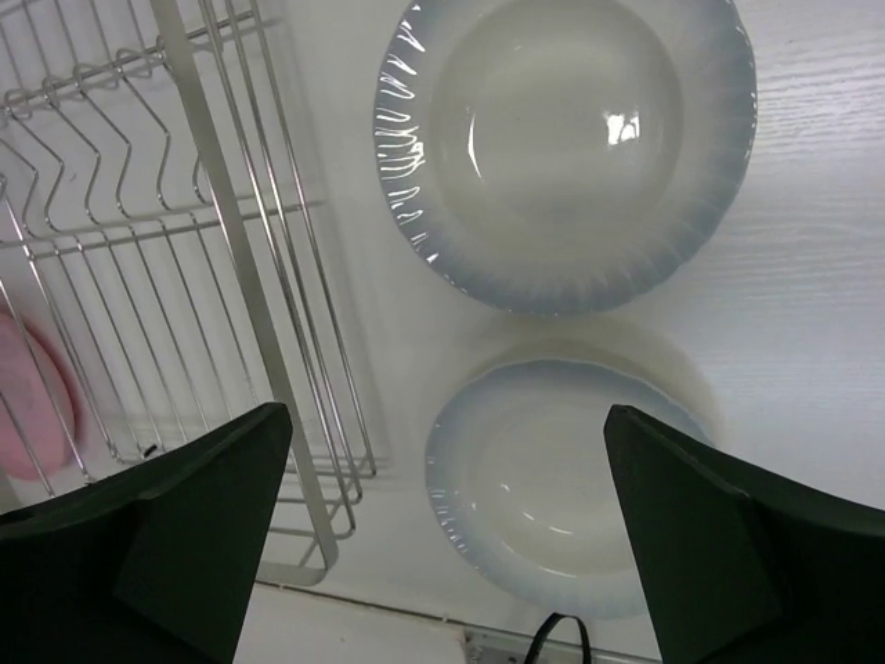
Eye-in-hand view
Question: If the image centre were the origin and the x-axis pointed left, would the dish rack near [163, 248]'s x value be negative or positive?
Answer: Positive.

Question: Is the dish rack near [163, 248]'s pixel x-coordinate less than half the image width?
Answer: Yes.

